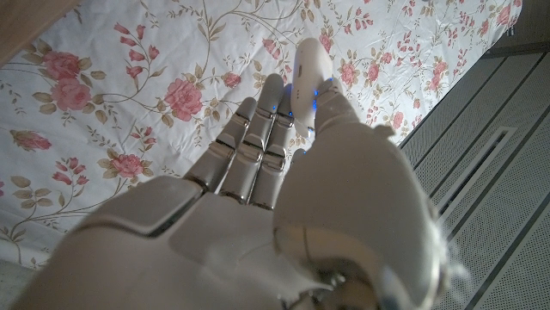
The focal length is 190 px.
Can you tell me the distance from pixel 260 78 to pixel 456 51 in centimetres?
79.6

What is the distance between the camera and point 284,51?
50.8cm

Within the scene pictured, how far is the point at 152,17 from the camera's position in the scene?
0.384 meters

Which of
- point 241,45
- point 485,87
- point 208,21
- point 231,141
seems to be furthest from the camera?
point 485,87

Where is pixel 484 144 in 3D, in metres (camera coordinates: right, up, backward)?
(1.321, 0.103, -1.228)

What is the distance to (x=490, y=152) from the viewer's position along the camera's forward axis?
1176 millimetres

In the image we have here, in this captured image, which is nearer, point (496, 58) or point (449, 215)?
point (449, 215)

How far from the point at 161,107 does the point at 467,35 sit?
1096 mm

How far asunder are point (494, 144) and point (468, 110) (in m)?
0.333

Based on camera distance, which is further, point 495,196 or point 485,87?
point 485,87

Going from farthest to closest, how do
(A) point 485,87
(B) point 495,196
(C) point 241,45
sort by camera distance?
(A) point 485,87 → (B) point 495,196 → (C) point 241,45

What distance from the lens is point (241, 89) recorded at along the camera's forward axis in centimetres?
50.1

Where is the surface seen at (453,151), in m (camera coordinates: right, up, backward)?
(1.199, 0.061, -1.311)

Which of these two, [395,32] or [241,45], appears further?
[395,32]

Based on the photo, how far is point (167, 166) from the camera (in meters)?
0.483

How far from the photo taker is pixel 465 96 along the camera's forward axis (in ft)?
4.875

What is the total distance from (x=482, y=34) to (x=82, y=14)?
126.4 centimetres

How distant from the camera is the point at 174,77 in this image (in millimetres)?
433

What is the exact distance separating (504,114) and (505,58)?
0.552 metres

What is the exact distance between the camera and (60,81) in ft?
1.185

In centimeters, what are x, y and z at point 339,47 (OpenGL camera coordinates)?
(17.8, 30.6, -55.7)

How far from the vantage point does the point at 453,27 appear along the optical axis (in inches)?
27.49

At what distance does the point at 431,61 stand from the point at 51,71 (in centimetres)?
107.4
